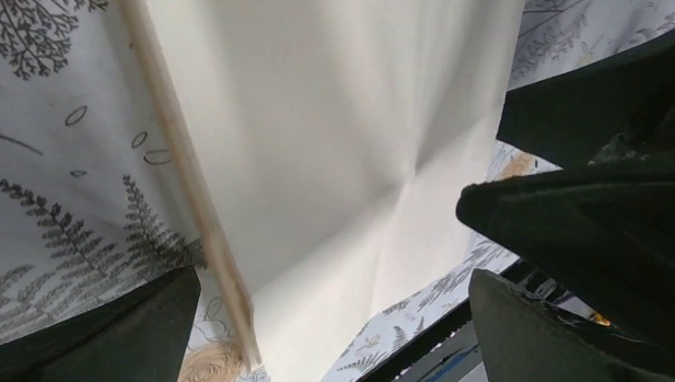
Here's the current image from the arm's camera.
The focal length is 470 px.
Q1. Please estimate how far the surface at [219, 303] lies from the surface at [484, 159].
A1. 12.7 cm

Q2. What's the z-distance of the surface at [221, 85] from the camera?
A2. 11.9 cm

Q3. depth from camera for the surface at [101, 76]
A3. 10.2 cm

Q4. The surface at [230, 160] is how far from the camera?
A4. 13.3 cm

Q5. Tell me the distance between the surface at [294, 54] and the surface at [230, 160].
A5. 3.4 cm

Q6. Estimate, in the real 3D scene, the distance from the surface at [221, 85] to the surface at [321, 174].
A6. 4.9 cm

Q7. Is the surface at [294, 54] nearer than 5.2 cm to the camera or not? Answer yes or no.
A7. No

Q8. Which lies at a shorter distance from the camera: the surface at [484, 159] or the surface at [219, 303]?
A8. The surface at [219, 303]

